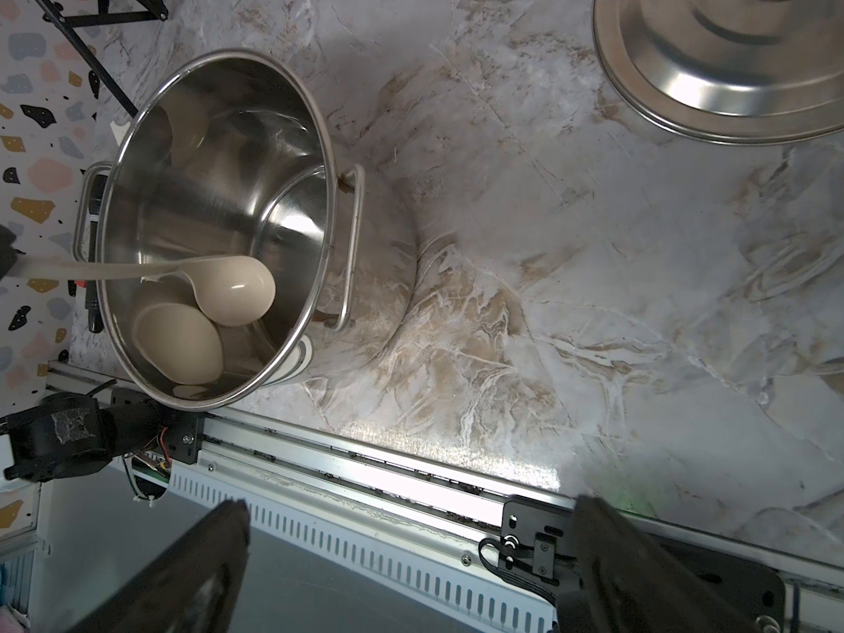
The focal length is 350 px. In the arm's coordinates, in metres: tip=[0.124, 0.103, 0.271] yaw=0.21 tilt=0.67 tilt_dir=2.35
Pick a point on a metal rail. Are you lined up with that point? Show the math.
Metal rail: at (381, 466)
Where the gripper would land if it went straight down: (525, 396)
Error right in the image ~ -0.154 m
Error up in the image ~ -0.079 m
Image right, in the arm's axes = (cos(yaw), sin(yaw)) = (cos(0.21), sin(0.21)) = (0.978, 0.208)
Image up, in the arm's axes = (-sin(yaw), cos(yaw)) = (-0.208, 0.978)
Move = error right * image right + error up * image up = -0.154 * (0.978, 0.208) + (-0.079) * (-0.208, 0.978) = (-0.134, -0.109) m
New position = tip + move = (0.124, 0.103) + (-0.134, -0.109) = (-0.010, -0.006) m
Length of the move = sqrt((-0.134)**2 + (-0.109)**2) = 0.173 m
Lined up (within 0.02 m)? 0.173 >= 0.02, so no
